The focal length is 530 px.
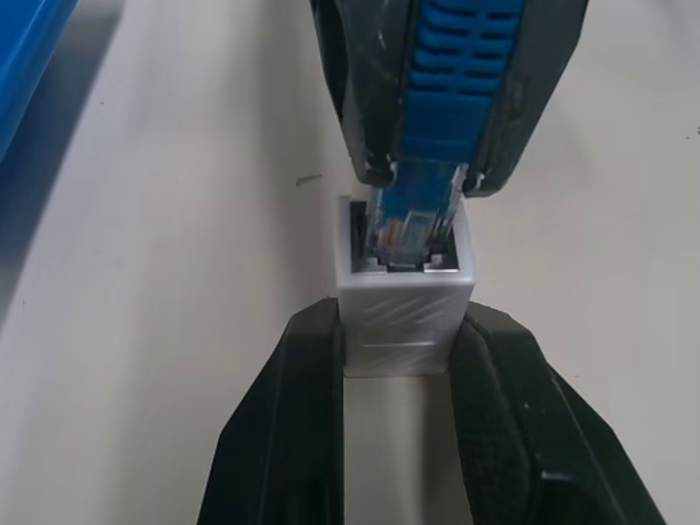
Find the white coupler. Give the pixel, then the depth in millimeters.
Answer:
[405, 295], 79 millimeters

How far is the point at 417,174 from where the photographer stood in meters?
0.066

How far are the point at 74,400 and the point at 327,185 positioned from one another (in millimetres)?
71

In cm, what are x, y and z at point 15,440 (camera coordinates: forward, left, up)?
(9.7, 6.2, -3.3)

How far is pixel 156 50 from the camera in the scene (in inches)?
6.38

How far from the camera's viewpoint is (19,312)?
0.364 feet

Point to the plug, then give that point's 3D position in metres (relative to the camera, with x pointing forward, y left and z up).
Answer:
(417, 218), at (0.071, -0.009, 0.006)

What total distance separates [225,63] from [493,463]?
13.6cm

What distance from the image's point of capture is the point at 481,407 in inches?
2.90

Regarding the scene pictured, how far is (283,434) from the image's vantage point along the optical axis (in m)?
0.064

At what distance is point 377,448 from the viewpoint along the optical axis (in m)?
0.094

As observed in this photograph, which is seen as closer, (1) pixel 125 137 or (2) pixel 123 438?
(2) pixel 123 438

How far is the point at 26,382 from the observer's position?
0.103 meters

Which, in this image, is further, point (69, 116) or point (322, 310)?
point (69, 116)

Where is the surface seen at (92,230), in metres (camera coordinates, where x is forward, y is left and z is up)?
(0.122, 0.059, 0.007)

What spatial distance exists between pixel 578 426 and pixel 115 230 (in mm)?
104

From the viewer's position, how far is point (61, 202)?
12.7cm
